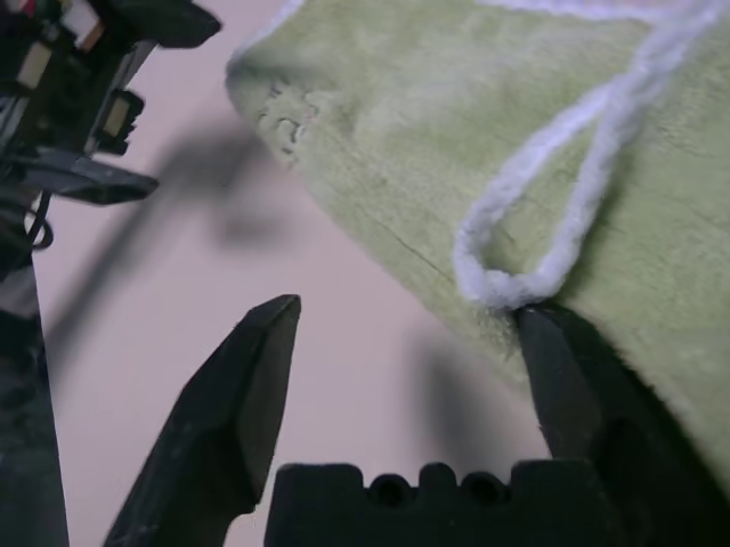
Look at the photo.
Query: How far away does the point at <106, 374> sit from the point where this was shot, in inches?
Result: Somewhere near 10.9 in.
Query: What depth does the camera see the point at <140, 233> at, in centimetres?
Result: Roughly 33.2 cm.
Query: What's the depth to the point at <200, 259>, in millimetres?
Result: The point at <200, 259> sits about 271 mm away.
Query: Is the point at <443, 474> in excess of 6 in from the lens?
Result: No.
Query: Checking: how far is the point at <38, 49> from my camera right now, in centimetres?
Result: Roughly 20.7 cm.
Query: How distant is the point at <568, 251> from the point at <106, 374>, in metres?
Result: Approximately 0.276 m.
